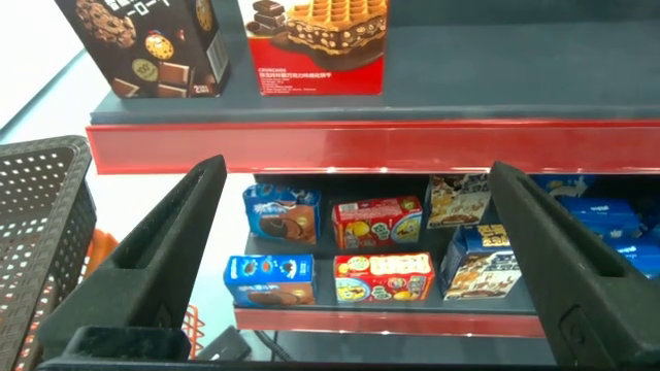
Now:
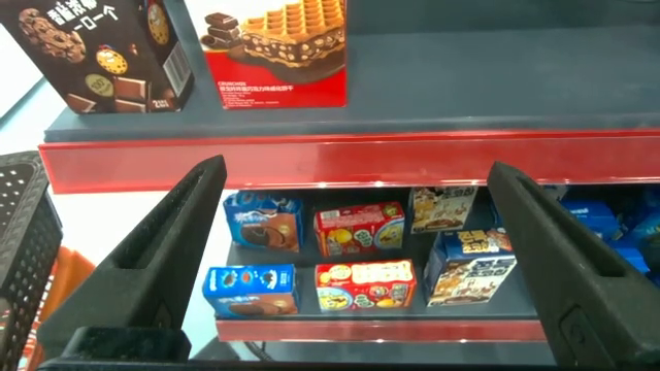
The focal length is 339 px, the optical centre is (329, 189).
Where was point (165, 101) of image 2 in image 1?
[206, 86]
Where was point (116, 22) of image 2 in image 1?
[167, 8]
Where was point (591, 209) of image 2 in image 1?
[611, 207]
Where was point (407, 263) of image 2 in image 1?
[425, 256]
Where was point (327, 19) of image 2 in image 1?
[370, 7]
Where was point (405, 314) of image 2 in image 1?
[421, 307]
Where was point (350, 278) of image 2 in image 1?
[368, 270]
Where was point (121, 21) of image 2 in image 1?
[172, 7]
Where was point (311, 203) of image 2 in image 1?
[329, 196]
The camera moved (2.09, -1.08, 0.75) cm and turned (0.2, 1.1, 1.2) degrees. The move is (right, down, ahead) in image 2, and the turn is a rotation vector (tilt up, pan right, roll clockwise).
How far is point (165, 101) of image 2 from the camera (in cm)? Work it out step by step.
Same point in image 1: (206, 86)
Lens distortion: small
Without the rotation = (206, 86) rotated by (-0.2, -1.1, -1.2) degrees = (197, 89)
Disparity in x = 197 − 165 = 32 px
Pixels from centre = 197 − 329 = -132 px
Depth = (focal length × move right − pixels from centre × move ahead) / disparity = (339 × 2.09 − (-132) × 0.75) / 32 = (708.51 − (-99)) / 32 = 807.51 / 32 = 25.2 cm
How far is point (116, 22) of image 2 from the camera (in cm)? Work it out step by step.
Same point in image 1: (167, 8)
Lens distortion: small
Without the rotation = (167, 8) rotated by (-0.2, -1.1, -1.2) degrees = (155, 11)
Disparity in x = 155 − 116 = 39 px
Pixels from centre = 155 − 329 = -174 px
Depth = (focal length × move right − pixels from centre × move ahead) / disparity = (339 × 2.09 − (-174) × 0.75) / 39 = (708.51 − (-130.5)) / 39 = 839.01 / 39 = 21.5 cm
